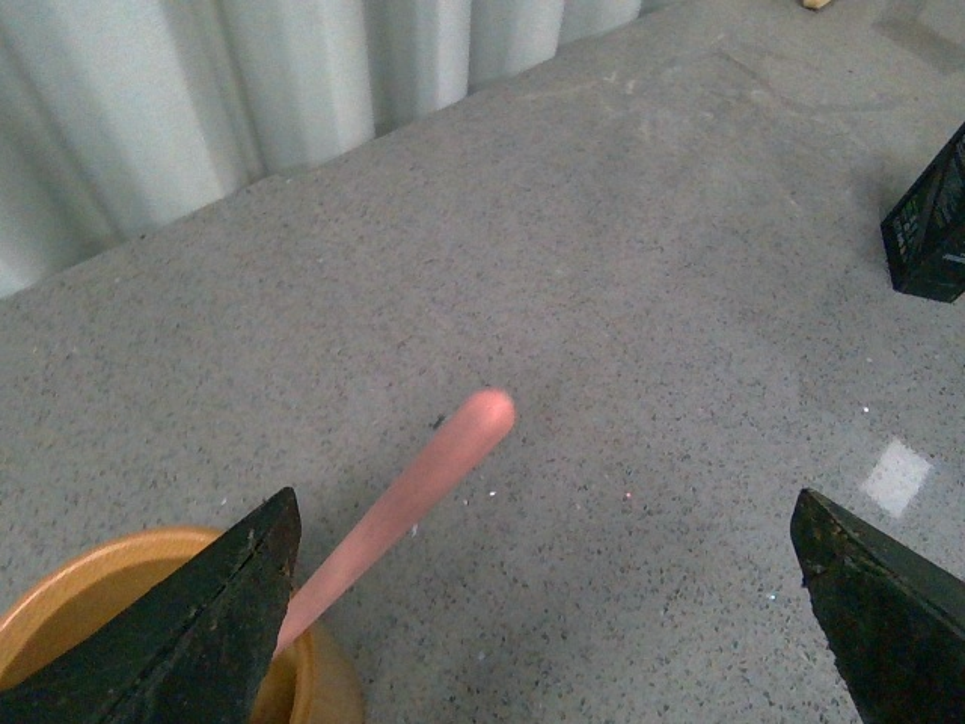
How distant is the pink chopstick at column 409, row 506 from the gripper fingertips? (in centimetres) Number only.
2.5
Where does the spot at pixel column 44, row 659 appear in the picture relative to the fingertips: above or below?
below
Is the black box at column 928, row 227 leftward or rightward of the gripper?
right
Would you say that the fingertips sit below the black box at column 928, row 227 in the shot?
yes
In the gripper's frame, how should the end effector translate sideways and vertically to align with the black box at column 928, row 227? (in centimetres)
29.2 to the right, 4.8 down
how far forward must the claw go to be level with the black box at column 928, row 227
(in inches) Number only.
12.7
